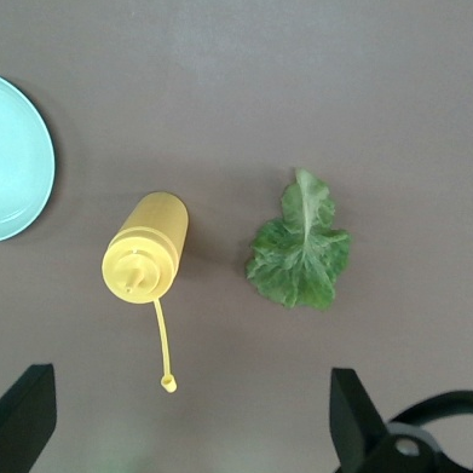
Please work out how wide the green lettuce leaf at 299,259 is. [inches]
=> I'd say 4.3 in.
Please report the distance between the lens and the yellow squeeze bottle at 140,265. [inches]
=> That's 15.2 in.
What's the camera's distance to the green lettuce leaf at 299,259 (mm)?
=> Around 545 mm.
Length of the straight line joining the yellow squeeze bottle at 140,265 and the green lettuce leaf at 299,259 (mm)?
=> It comes to 223 mm.
